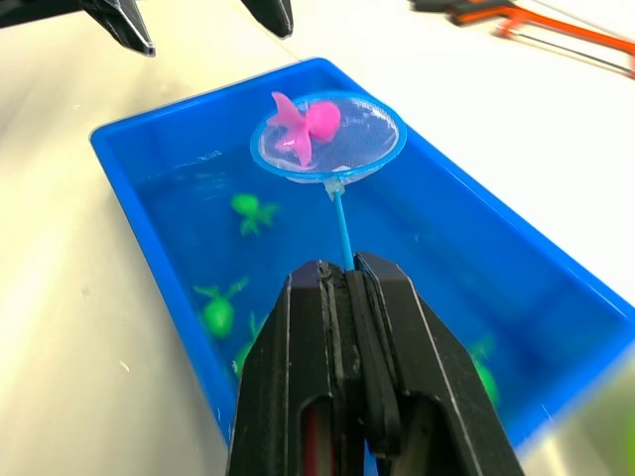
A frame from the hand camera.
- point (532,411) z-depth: 15.4 cm.
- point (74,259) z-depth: 28.5 cm.
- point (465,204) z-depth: 23.4 cm.
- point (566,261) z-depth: 20.1 cm.
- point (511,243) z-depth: 21.9 cm.
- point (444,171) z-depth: 23.9 cm.
